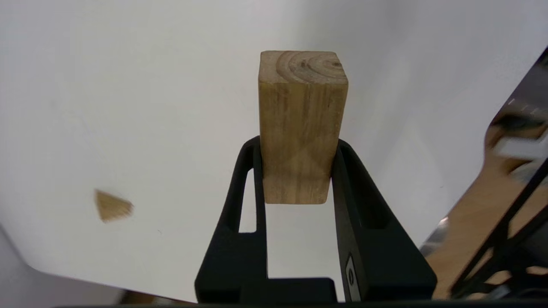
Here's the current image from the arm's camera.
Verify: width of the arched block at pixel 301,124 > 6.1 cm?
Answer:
nope
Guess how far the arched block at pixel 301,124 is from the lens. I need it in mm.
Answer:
96 mm
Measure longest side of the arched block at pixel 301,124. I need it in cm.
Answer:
6 cm
